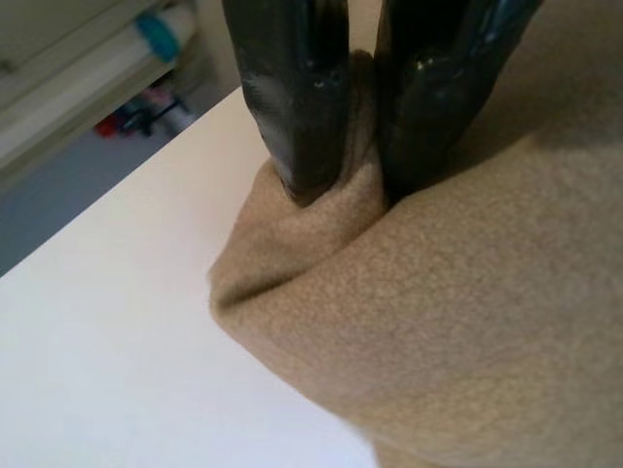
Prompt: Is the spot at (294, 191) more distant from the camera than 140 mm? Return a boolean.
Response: false

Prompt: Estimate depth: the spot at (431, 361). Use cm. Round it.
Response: about 7 cm

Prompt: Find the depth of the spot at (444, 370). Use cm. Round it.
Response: about 7 cm

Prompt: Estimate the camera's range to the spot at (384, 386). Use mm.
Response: about 74 mm

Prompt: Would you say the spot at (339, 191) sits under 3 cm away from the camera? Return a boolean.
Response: false

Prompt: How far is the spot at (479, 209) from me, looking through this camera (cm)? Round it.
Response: about 6 cm

